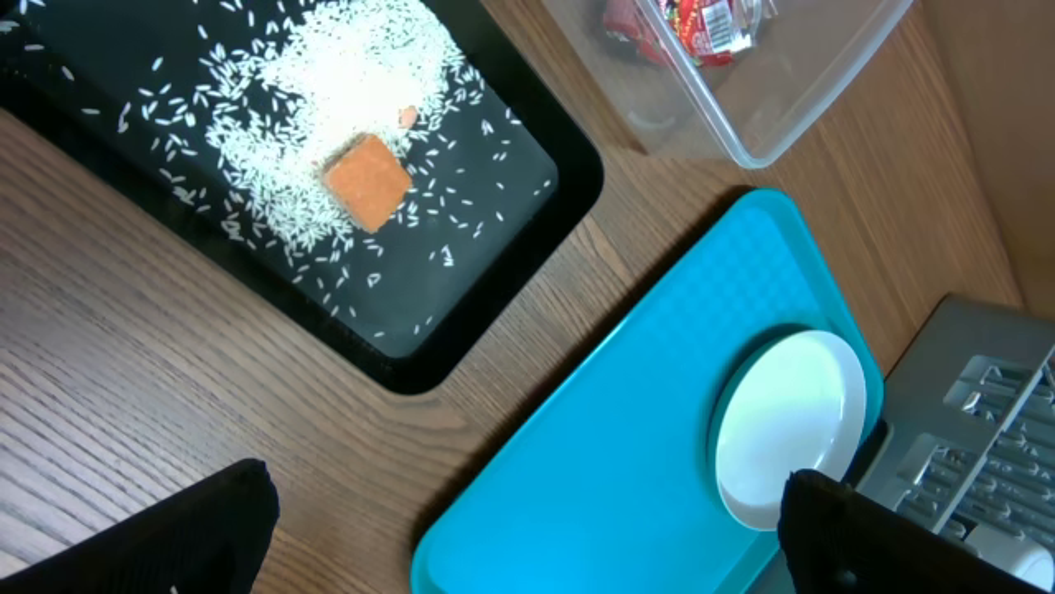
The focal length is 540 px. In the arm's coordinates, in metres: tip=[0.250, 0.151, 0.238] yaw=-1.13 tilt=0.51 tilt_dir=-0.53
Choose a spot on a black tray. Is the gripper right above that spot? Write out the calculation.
Black tray: at (407, 362)
Going straight down, the gripper lands at: (353, 286)
Error right in the picture ~ 0.031 m
Error up in the picture ~ -0.050 m
Picture right, in the arm's axes = (cos(yaw), sin(yaw)) = (cos(-1.13), sin(-1.13)) = (0.427, -0.904)
Picture up, in the arm's axes = (-sin(yaw), cos(yaw)) = (0.904, 0.427)
Move = error right * picture right + error up * picture up = 0.031 * (0.427, -0.904) + (-0.050) * (0.904, 0.427) = (-0.032, -0.049) m
Goal = tip + move = (0.250, 0.151) + (-0.032, -0.049) = (0.218, 0.102) m
Length of the move = sqrt((-0.032)**2 + (-0.049)**2) = 0.059 m
Lined up (within 0.02 m)? 0.059 >= 0.02, so no
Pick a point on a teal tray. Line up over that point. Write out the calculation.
Teal tray: at (587, 513)
Going straight down, the gripper lands at: (353, 286)
Error right in the picture ~ 0.167 m
Error up in the picture ~ -0.189 m
Picture right, in the arm's axes = (cos(yaw), sin(yaw)) = (cos(-1.13), sin(-1.13)) = (0.427, -0.904)
Picture up, in the arm's axes = (-sin(yaw), cos(yaw)) = (0.904, 0.427)
Move = error right * picture right + error up * picture up = 0.167 * (0.427, -0.904) + (-0.189) * (0.904, 0.427) = (-0.100, -0.232) m
Goal = tip + move = (0.250, 0.151) + (-0.100, -0.232) = (0.150, -0.081) m
Length of the move = sqrt((-0.100)**2 + (-0.232)**2) = 0.253 m
Lined up before moving (within 0.02 m)? 0.253 >= 0.02, so no
